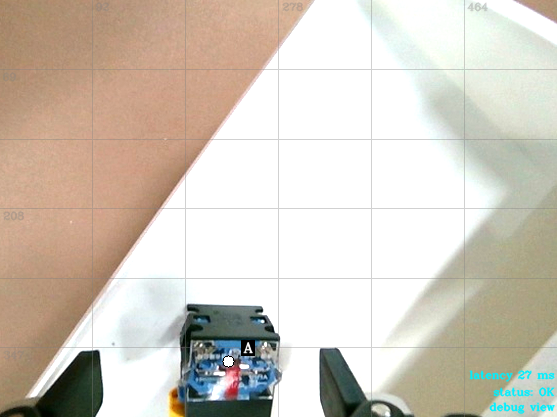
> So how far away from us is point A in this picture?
146 mm
